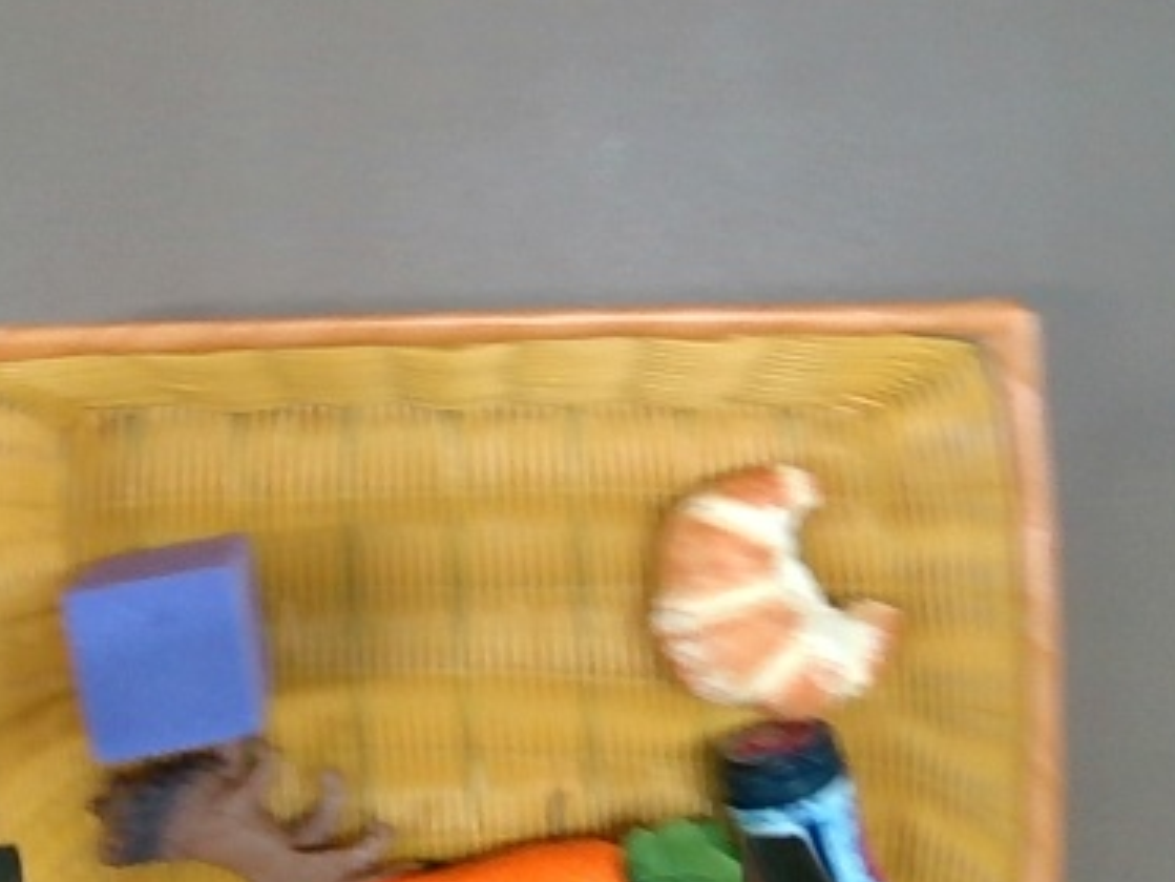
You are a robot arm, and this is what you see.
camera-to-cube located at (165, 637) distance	0.428 m
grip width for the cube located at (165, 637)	0.065 m
